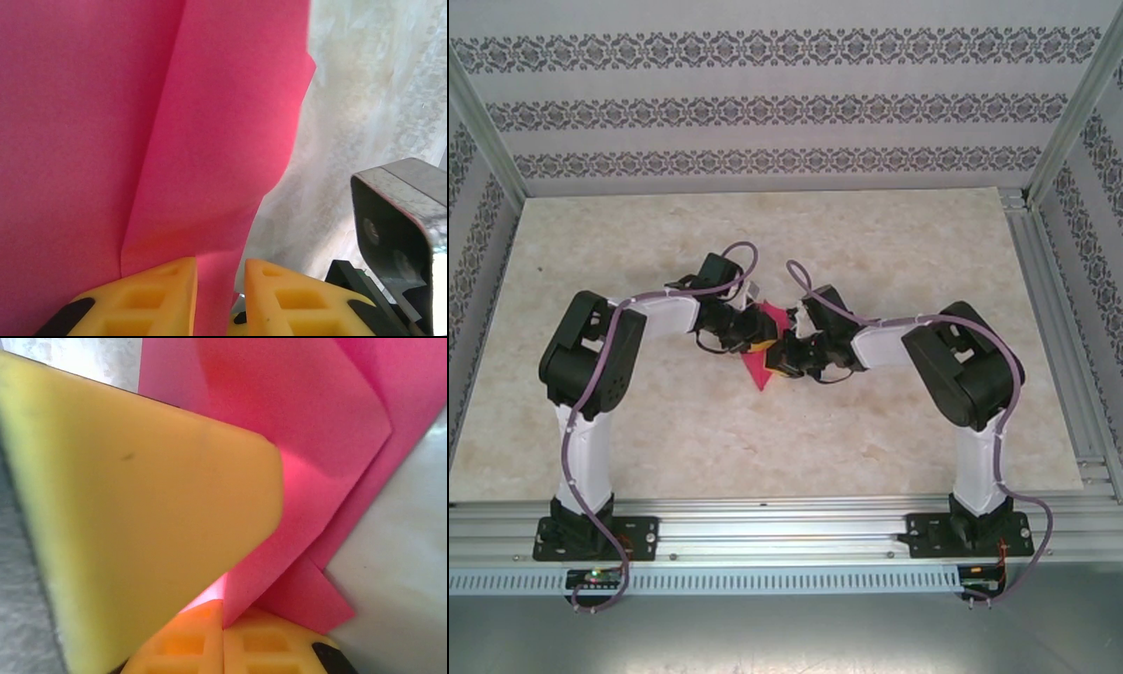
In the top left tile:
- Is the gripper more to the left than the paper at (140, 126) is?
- No.
